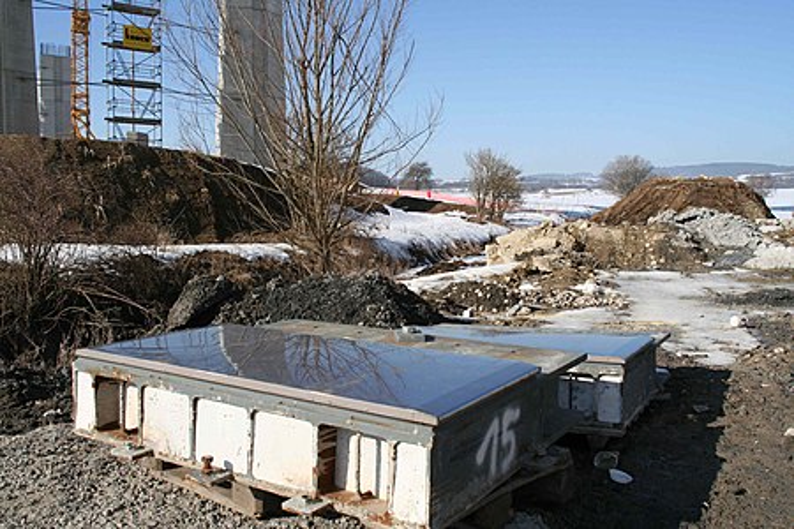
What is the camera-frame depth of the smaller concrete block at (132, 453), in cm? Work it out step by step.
Opposite edges: (110, 449), (148, 455)
Real span across the view: about 18.3 cm
Span in pixels = sqrt((148 - 110)^2 + (455 - 449)^2) = 38 px
Focal length: about 730 px
Distance = focal length * real span / span in pixels = 730 * 18.3 / 38 = 351.6 cm
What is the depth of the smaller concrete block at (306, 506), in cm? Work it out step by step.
Opposite edges: (282, 502), (332, 509)
Real span across the view: about 20.4 cm
Span in pixels = sqrt((332 - 282)^2 + (509 - 502)^2) = 50 px
Distance = focal length * real span / span in pixels = 730 * 20.4 / 50 = 297.8 cm
